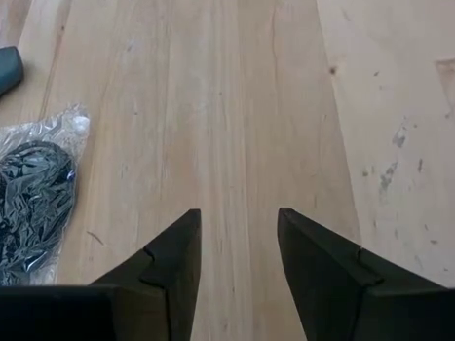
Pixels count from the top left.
Seen from the wrist camera, should the robot steer its gripper left or right to approach the puff? -> Left
To centre the puff in the next shot, should the wrist yaw left or right? -> Left
